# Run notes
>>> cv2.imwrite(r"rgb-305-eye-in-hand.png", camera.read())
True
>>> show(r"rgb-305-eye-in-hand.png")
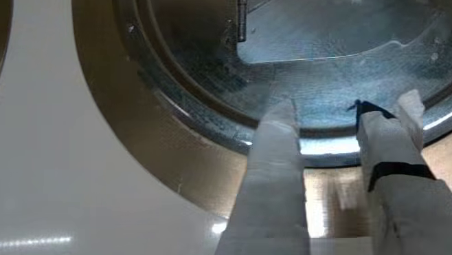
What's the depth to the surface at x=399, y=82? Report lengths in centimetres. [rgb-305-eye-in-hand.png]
21.2 cm.

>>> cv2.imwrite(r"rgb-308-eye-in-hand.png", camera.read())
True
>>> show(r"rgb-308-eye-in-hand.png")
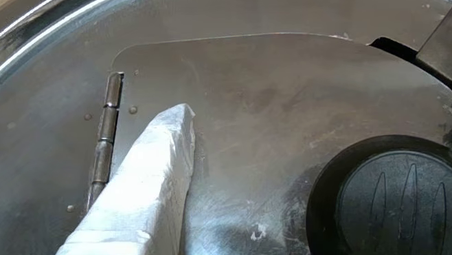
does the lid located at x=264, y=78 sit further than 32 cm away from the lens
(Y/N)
N.

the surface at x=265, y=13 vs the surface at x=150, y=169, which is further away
The surface at x=265, y=13.

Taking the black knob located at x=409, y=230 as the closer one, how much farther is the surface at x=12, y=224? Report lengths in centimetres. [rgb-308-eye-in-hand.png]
3.8 cm.

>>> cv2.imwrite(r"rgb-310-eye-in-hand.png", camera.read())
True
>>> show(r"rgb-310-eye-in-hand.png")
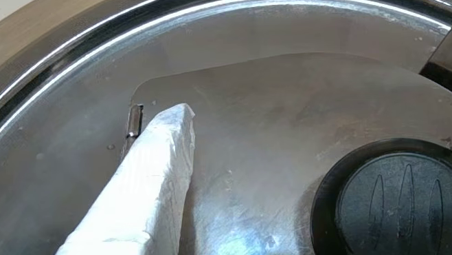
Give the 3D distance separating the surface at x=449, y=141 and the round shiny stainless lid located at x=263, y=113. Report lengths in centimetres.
5.2 cm.

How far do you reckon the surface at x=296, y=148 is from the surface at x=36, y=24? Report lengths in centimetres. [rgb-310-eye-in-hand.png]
11.7 cm.

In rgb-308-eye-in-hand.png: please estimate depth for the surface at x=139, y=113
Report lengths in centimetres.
12.9 cm.

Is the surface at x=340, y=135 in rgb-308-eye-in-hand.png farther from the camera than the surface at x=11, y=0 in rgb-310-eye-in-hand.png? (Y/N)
N.

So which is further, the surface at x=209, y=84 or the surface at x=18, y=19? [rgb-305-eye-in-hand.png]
The surface at x=18, y=19.

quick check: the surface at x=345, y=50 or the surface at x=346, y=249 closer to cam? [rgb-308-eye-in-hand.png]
The surface at x=346, y=249.

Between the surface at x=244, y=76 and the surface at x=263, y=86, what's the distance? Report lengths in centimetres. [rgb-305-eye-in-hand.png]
1.2 cm.

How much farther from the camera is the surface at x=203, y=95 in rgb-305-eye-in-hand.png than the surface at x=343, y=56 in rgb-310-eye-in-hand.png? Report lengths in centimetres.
10.5 cm.

